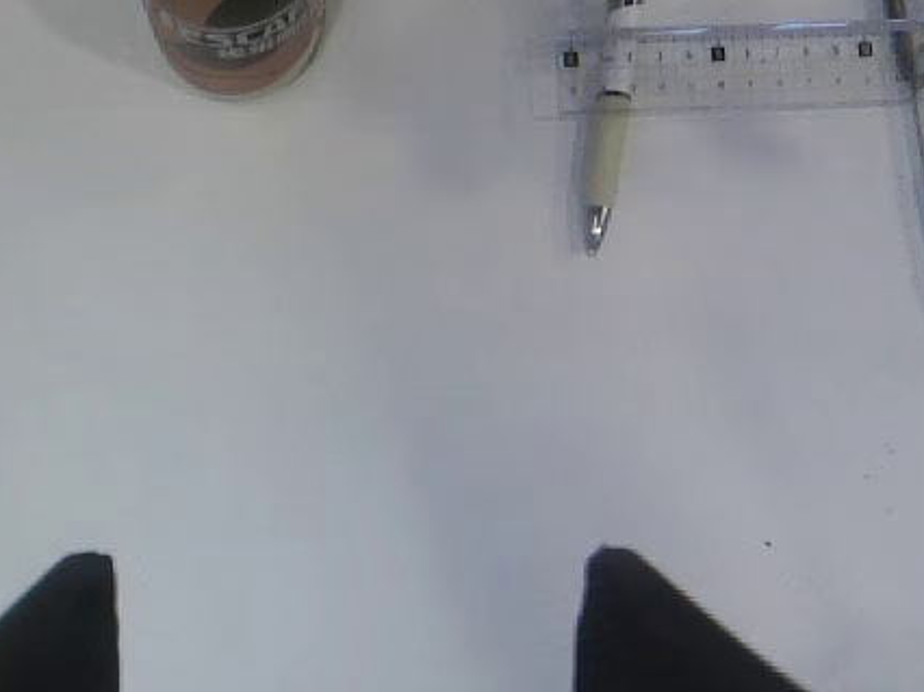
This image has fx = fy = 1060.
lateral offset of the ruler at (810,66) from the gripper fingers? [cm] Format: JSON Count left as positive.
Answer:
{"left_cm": -16.2}
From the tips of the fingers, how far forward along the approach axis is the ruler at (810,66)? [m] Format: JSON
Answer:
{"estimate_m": 0.281}
